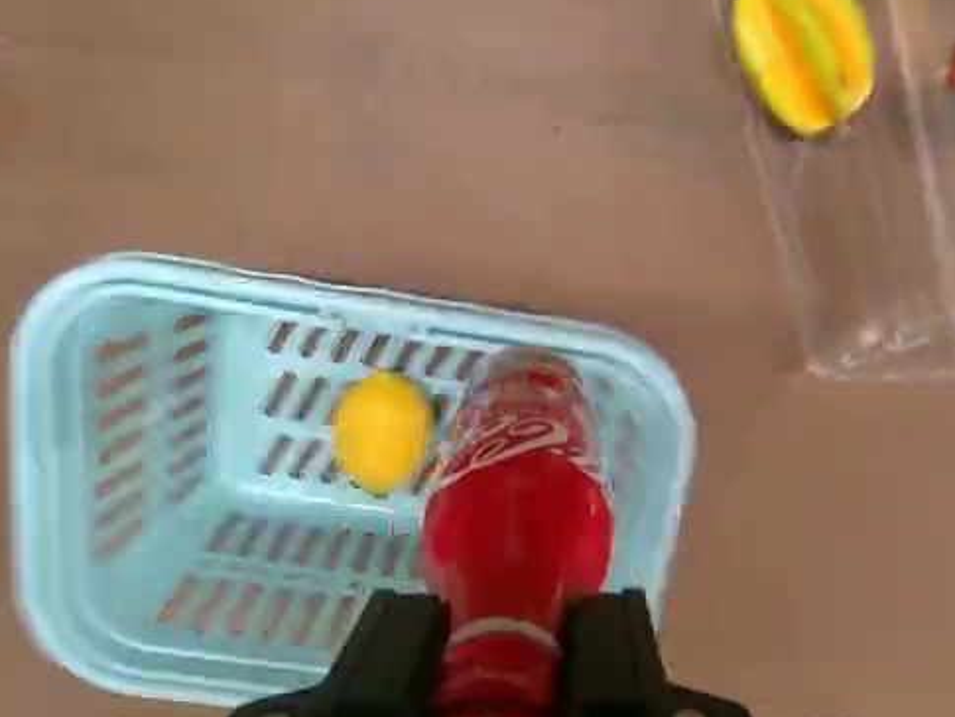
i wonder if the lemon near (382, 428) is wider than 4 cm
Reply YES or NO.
YES
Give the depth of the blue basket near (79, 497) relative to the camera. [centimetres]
39.0
